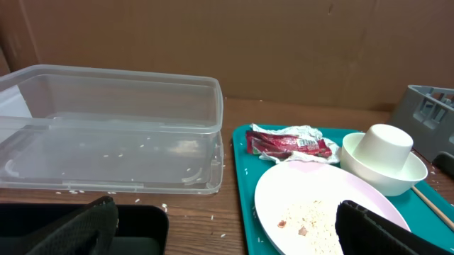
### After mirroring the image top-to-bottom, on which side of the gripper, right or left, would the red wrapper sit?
right

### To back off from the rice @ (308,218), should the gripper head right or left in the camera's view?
left

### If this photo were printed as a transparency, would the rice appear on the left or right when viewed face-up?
right

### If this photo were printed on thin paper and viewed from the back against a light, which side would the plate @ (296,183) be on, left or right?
left

